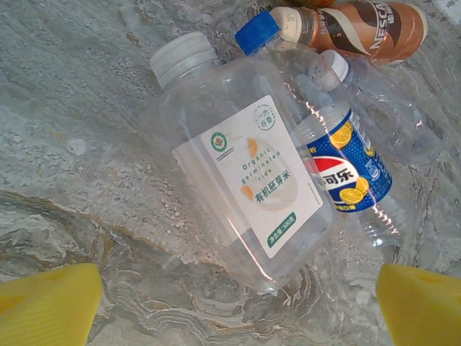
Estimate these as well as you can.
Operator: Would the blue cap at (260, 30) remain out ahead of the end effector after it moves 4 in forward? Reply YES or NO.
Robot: YES
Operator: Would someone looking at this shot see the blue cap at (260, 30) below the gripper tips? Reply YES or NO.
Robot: NO
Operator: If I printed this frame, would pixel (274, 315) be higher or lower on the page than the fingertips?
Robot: Lower
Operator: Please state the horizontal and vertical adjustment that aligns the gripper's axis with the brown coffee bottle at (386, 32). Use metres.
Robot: Right: 0.135 m and up: 0.078 m
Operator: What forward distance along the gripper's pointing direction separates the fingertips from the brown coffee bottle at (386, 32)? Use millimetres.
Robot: 218 mm
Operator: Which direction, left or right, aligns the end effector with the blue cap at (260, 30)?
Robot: Right
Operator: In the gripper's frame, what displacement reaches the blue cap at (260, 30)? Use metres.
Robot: Right: 0.015 m, up: 0.077 m and forward: 0.151 m
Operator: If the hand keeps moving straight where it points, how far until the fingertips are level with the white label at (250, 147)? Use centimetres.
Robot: 9.6 cm
